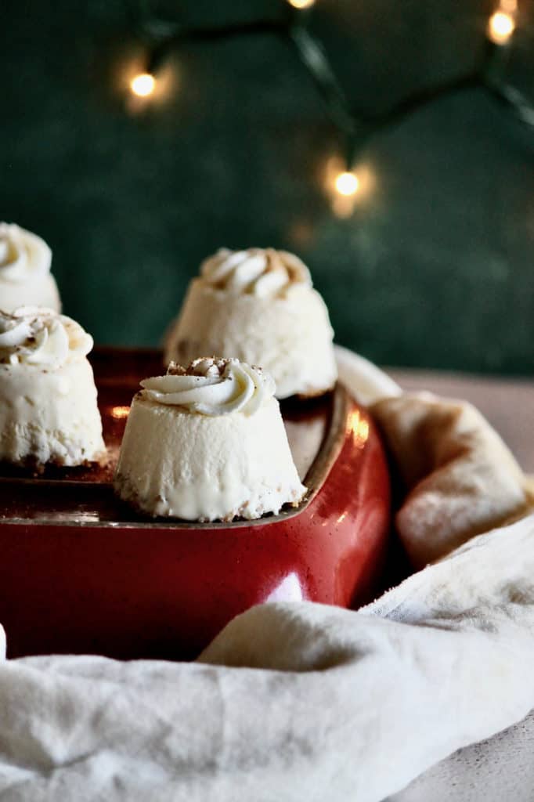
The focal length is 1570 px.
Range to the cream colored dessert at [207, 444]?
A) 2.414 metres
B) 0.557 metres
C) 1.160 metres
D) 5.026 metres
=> B
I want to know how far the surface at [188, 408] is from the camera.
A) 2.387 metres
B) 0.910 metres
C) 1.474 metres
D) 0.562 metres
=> D
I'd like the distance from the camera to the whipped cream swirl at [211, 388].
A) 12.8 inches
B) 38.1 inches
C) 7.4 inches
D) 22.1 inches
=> D
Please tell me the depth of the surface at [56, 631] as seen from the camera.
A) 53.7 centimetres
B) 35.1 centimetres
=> A
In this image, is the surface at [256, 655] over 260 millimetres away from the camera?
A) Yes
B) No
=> A
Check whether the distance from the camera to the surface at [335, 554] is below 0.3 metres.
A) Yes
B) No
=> B
